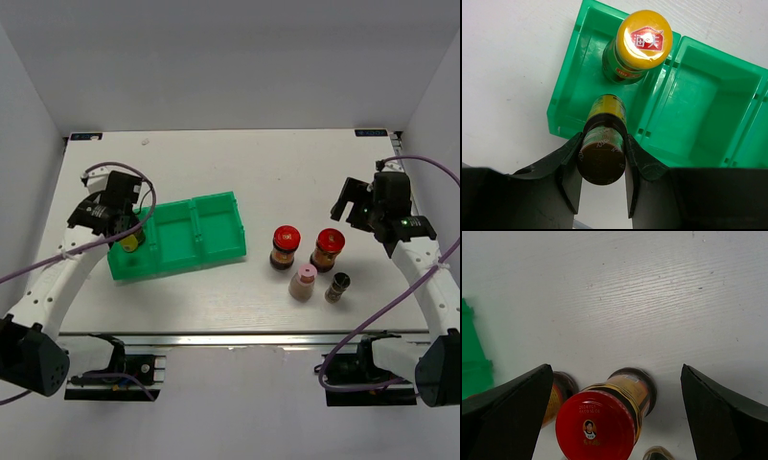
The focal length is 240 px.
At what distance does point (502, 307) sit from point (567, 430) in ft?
0.826

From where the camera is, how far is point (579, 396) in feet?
0.617

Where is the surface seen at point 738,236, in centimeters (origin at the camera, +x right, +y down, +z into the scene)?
(14.0, -12.4, 26.3)

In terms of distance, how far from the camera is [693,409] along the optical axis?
0.395ft

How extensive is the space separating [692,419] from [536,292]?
11.61 inches

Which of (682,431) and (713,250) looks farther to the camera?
(682,431)

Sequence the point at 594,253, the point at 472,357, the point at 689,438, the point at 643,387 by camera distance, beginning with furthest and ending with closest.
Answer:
the point at 472,357, the point at 594,253, the point at 689,438, the point at 643,387

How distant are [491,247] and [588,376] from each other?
24.5 centimetres

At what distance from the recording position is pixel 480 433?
0.080m

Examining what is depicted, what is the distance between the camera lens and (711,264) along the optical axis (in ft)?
0.899

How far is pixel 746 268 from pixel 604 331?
186mm

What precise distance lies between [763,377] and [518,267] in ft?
1.170

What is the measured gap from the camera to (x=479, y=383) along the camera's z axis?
1.158 ft

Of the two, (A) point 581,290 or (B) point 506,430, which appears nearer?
(B) point 506,430

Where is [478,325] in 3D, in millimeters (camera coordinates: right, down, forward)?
(-213, -31, 383)

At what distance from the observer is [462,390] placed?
32.4 centimetres

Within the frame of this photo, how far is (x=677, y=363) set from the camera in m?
0.294

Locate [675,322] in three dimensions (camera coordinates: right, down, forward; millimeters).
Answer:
(74, -28, 291)

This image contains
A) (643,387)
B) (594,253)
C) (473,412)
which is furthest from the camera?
(594,253)

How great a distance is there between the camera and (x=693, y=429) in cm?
12.2

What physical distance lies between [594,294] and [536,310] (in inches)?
3.65

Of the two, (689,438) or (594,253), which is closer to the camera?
(689,438)

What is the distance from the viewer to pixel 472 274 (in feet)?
1.248
